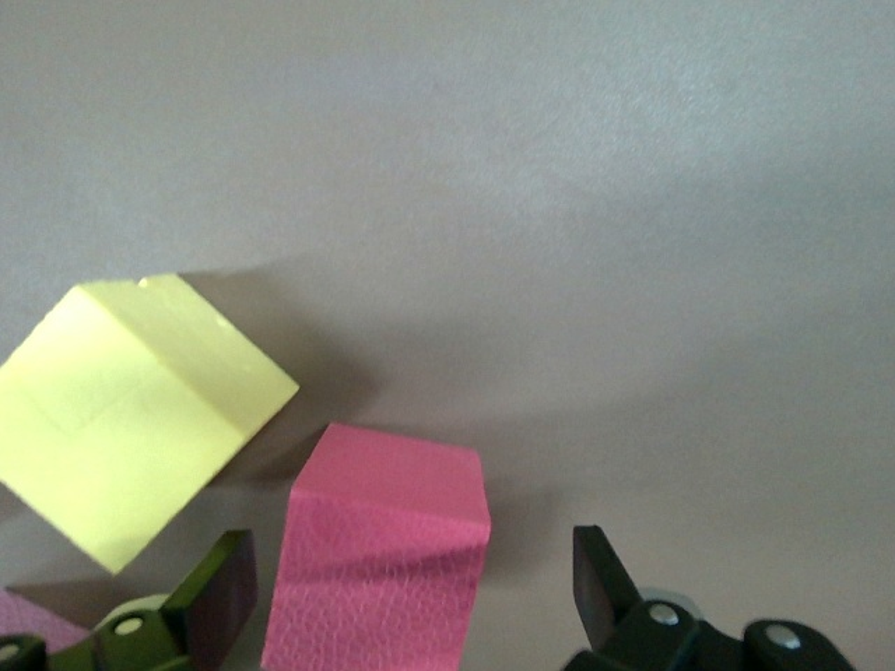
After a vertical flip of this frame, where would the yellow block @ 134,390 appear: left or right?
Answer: Left
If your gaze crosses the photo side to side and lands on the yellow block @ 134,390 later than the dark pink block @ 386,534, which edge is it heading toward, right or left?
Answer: Left
